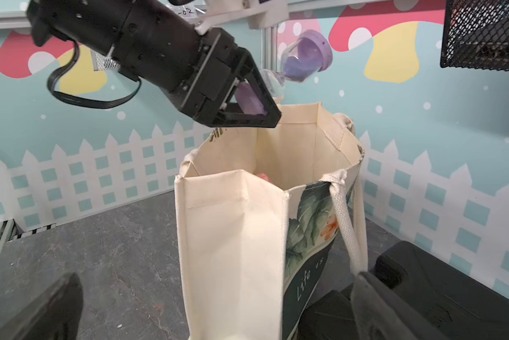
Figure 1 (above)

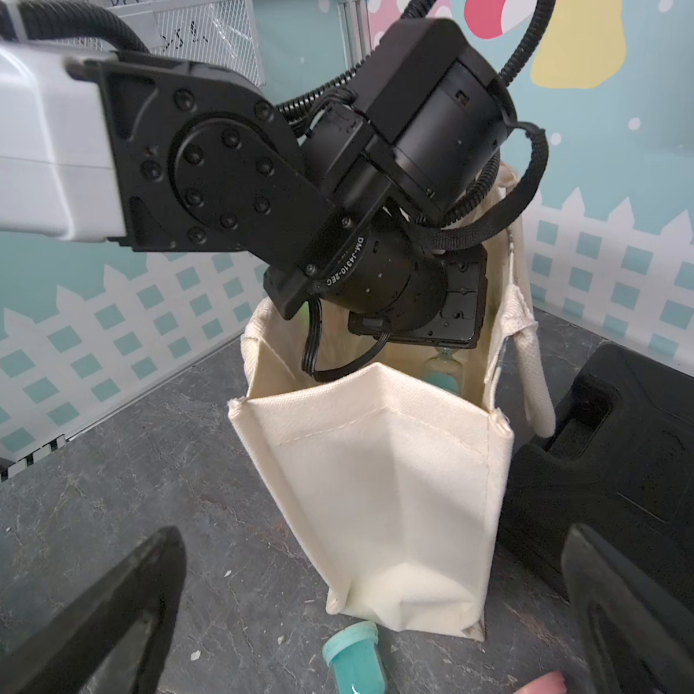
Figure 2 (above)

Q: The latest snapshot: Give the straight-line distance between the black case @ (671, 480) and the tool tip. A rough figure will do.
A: Roughly 0.33 m.
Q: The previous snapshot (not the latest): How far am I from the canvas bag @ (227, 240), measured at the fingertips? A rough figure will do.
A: Roughly 0.19 m.
